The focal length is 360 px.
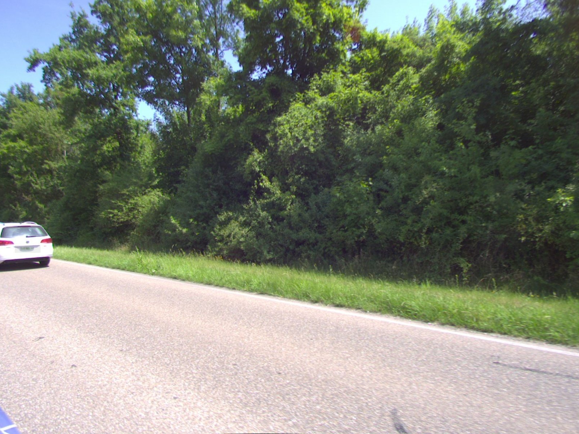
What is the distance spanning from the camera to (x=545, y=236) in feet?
25.9

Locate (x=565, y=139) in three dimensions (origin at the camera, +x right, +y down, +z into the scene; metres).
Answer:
(7.22, -1.98, 10.00)

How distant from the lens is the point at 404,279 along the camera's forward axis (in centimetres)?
953

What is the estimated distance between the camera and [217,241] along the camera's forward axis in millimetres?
13685

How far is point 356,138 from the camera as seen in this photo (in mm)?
13243

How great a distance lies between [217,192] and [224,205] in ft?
2.38

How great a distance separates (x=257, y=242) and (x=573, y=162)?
8.54 meters

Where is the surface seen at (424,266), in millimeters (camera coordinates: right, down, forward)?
(3462, 1229, 9563)

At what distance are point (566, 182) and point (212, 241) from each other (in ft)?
35.5

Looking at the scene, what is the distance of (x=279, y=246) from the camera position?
1192 cm

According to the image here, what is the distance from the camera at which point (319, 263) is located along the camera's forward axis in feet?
37.0

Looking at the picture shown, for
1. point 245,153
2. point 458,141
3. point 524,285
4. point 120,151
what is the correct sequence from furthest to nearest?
point 120,151 > point 245,153 > point 458,141 > point 524,285

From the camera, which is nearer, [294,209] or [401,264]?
[401,264]

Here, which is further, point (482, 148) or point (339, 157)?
point (339, 157)

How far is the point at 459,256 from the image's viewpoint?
8539 mm

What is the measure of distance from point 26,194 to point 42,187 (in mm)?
8252

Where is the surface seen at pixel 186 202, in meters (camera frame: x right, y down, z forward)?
(-4.77, -0.66, 16.34)

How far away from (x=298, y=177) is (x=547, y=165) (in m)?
6.90

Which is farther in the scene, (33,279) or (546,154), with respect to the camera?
(546,154)

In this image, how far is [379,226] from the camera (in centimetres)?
1102

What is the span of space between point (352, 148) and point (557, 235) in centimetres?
696

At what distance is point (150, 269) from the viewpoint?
9.79 metres

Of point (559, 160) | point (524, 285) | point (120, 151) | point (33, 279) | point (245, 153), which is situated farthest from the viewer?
point (120, 151)
